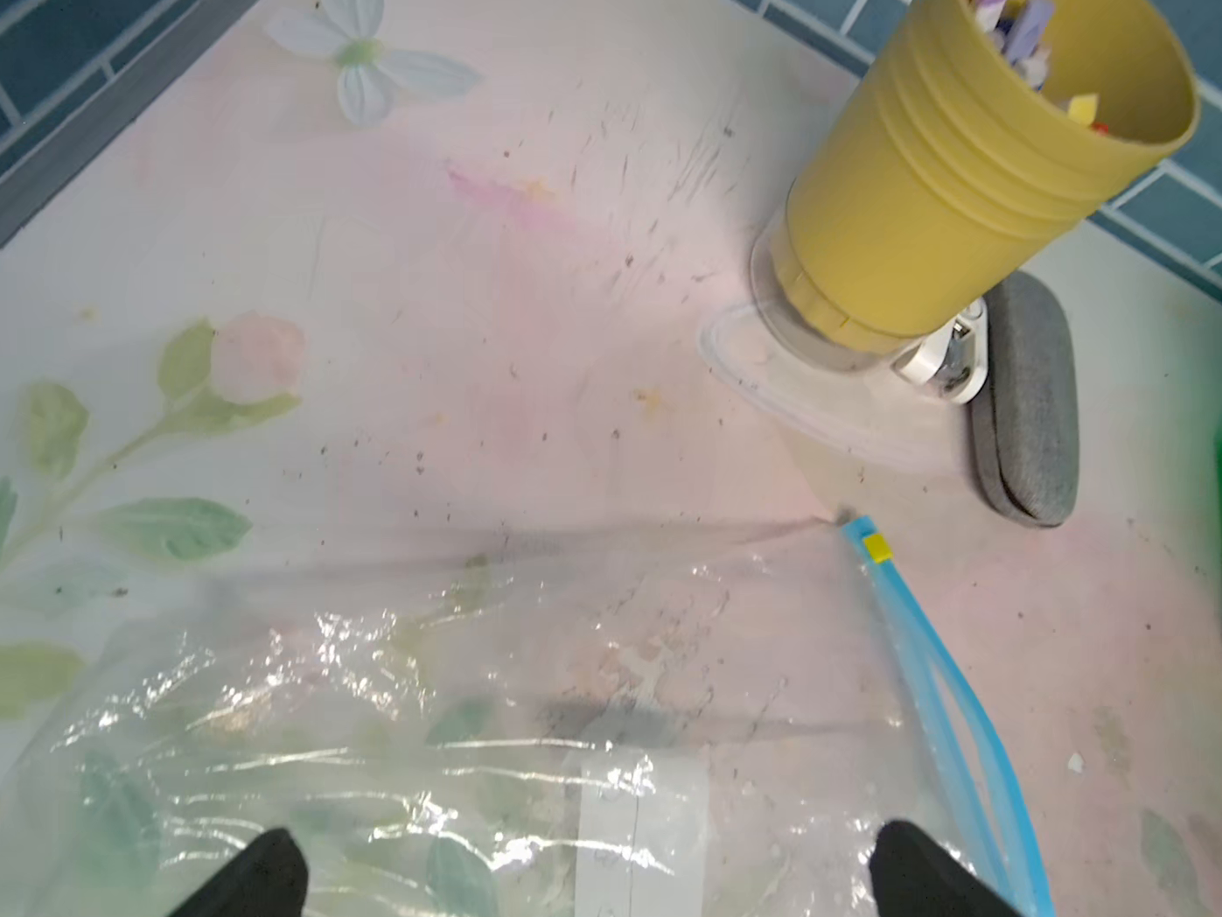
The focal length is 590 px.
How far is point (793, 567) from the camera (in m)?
0.305
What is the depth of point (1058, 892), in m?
0.288
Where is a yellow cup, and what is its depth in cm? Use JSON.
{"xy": [951, 174], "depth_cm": 23.0}
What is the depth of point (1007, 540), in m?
0.348
